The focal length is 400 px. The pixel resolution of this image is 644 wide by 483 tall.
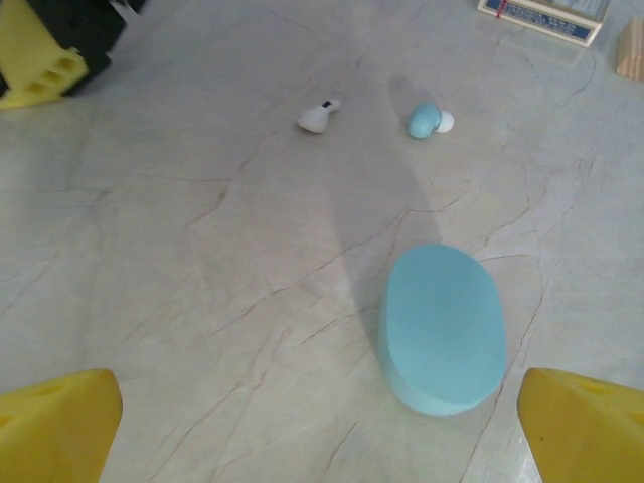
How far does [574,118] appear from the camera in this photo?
0.794 ft

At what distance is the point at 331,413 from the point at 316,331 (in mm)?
30

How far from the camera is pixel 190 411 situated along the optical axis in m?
0.133

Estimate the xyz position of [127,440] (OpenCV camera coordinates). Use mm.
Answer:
(-61, 64, 127)

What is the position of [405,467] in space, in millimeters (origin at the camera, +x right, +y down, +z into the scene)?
(29, 73, 128)

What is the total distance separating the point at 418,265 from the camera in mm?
150

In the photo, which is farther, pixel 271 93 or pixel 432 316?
pixel 271 93

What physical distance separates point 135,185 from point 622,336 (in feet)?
0.731

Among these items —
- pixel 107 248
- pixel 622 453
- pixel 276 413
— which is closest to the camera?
pixel 622 453

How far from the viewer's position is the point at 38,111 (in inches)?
8.31

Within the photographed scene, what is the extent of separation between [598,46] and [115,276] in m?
0.361

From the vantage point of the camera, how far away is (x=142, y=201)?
0.182 metres

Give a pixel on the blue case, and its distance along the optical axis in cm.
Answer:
(443, 327), 13.5 cm

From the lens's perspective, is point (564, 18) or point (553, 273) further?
point (564, 18)

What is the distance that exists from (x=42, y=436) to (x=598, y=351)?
0.597 feet

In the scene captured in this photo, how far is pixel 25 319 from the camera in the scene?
5.78 inches

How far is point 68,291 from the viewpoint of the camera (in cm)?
15.4

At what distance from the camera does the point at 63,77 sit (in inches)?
7.93
